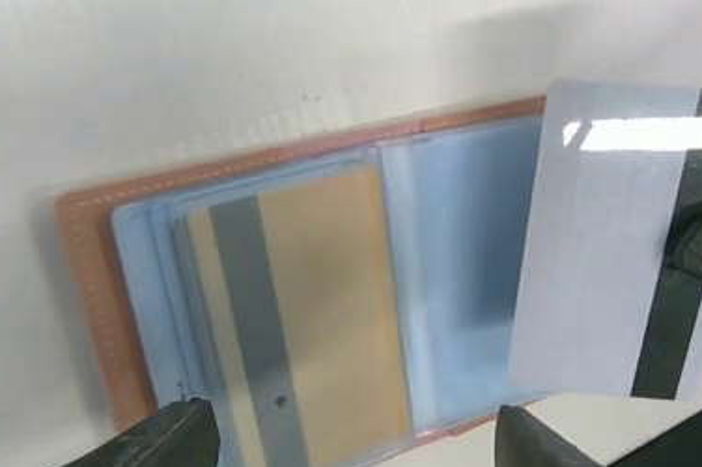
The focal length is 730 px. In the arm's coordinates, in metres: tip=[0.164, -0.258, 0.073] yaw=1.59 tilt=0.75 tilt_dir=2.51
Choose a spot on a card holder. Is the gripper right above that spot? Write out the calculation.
Card holder: at (327, 297)
Where the gripper would land: (255, 334)
Gap right in the picture ~ 0.022 m
Gap up in the picture ~ 0.008 m
Picture right, in the arm's axes = (cos(yaw), sin(yaw)) = (cos(1.59), sin(1.59)) = (-0.019, 1.000)
Picture up, in the arm's axes = (-sin(yaw), cos(yaw)) = (-1.000, -0.019)
Move = gap right * picture right + gap up * picture up = 0.022 * (-0.019, 1.000) + 0.008 * (-1.000, -0.019) = (-0.008, 0.022) m
Goal = tip + move = (0.164, -0.258) + (-0.008, 0.022) = (0.156, -0.236) m
Length of the move = sqrt((-0.008)**2 + 0.022**2) = 0.023 m
Lined up (within 0.02 m)? 0.023 >= 0.02, so no
